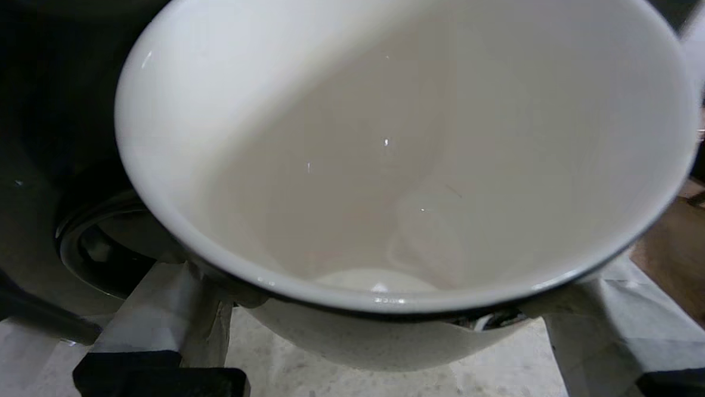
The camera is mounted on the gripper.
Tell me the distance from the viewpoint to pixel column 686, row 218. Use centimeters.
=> 106.8 cm
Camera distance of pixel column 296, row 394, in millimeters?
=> 178 mm
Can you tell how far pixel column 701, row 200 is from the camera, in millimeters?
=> 1088 mm
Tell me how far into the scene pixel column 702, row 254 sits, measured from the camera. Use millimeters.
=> 1017 mm
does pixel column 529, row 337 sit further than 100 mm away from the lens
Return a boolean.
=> true
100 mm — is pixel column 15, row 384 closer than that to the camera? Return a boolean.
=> false
